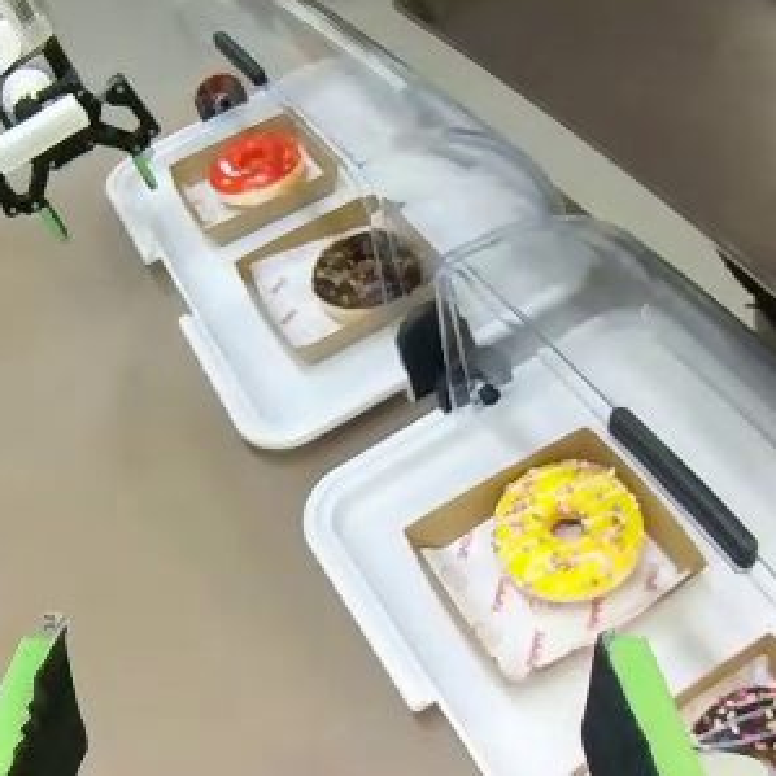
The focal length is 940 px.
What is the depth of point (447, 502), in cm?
59.1
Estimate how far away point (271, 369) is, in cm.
74.5
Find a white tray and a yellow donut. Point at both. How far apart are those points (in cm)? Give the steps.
White tray: at (517, 730), depth ≈ 51.1 cm
Yellow donut: at (580, 497), depth ≈ 56.7 cm
Difference in the image plane ≈ 13.9 cm
Depth difference = 56.7 - 51.1 = 5.6 cm
Straight-line distance = √(difference in the image plane² + depth difference²) = √(13.9² + 5.6²) = 15.0 cm
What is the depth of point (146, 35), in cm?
319.5
